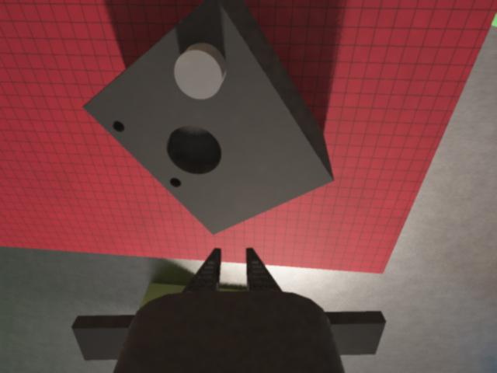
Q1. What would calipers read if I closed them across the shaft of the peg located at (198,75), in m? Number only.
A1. 0.025

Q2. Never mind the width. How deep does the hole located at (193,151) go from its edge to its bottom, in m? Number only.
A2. 0.012

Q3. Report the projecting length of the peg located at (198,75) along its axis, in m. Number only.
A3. 0.015

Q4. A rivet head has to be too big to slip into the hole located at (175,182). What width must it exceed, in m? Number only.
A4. 0.008

